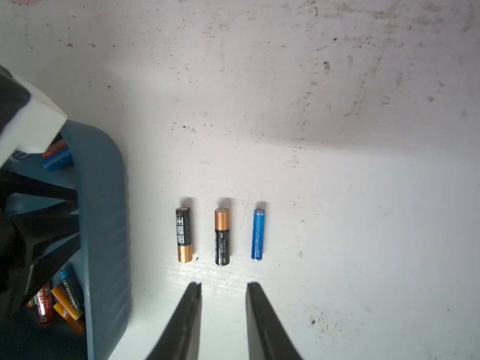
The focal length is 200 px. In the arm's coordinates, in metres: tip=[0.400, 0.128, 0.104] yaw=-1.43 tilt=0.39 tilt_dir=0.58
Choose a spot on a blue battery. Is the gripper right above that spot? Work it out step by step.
Blue battery: at (259, 213)
Where the gripper would land: (238, 225)
Offset right in the picture ≈ 0.019 m
Offset up in the picture ≈ 0.014 m
Picture right, in the arm's axes = (cos(yaw), sin(yaw)) = (cos(-1.43), sin(-1.43)) = (0.140, -0.990)
Picture up, in the arm's axes = (-sin(yaw), cos(yaw)) = (0.990, 0.140)
Move = offset right × picture right + offset up × picture up = 0.019 × (0.140, -0.990) + 0.014 × (0.990, 0.140) = (0.017, -0.017) m
Goal = tip + move = (0.400, 0.128) + (0.017, -0.017) = (0.417, 0.111) m
Distance to move = √(0.017² + (-0.017)²) = 0.024 m
Lined up (within 0.02 m)? 0.024 ≥ 0.02, so no
